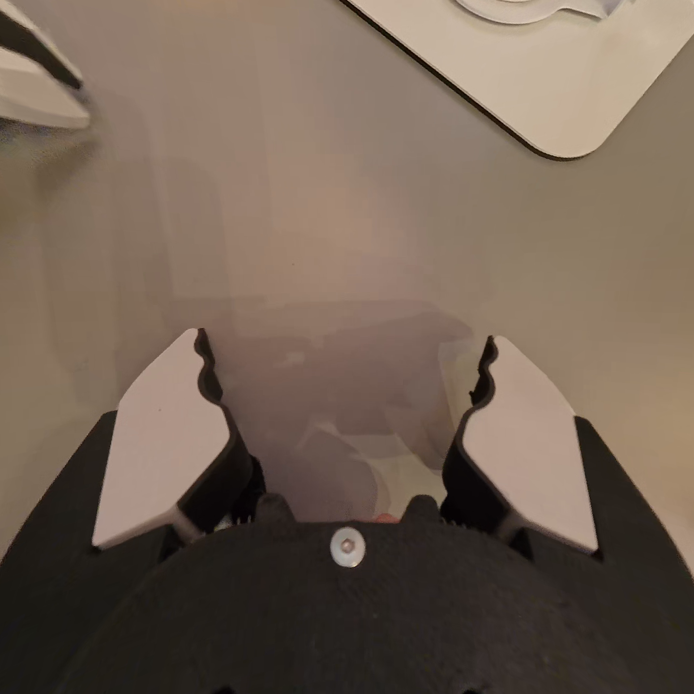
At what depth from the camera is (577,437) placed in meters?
0.074

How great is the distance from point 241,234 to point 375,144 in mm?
89

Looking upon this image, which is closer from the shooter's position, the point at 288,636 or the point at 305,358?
the point at 288,636

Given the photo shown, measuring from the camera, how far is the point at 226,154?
0.500ft

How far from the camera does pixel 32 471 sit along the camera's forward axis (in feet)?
0.399

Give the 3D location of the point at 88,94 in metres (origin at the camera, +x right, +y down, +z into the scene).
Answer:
(-0.135, -0.132, 0.152)

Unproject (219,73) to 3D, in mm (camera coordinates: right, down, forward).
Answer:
(-70, -150, 160)

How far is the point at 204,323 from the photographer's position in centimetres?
13.8

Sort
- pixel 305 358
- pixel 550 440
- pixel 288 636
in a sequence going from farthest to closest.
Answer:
pixel 305 358, pixel 550 440, pixel 288 636

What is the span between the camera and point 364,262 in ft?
0.485

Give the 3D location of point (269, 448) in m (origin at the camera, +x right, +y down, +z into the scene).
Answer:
(-0.035, 0.045, 0.130)

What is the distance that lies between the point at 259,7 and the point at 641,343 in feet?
0.922

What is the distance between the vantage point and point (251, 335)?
13.8 cm

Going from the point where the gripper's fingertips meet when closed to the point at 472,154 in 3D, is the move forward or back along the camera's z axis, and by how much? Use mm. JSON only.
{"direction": "forward", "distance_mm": 19}

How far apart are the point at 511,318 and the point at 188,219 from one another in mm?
170

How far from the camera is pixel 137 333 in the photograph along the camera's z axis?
134 mm

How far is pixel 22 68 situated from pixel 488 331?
227mm

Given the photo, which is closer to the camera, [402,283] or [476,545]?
[476,545]

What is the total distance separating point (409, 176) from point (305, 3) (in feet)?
0.410

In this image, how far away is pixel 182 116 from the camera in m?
0.154

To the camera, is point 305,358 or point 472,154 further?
point 472,154

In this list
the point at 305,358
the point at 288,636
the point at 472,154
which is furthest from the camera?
the point at 472,154

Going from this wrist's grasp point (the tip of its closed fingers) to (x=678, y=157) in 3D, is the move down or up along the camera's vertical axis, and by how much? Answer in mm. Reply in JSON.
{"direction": "up", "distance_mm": 100}

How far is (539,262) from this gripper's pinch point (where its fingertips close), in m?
0.108

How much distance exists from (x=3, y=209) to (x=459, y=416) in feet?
0.784

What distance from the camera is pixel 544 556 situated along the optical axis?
0.052m

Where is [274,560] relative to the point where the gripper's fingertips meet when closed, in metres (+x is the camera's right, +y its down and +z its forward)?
(-0.012, 0.045, -0.096)
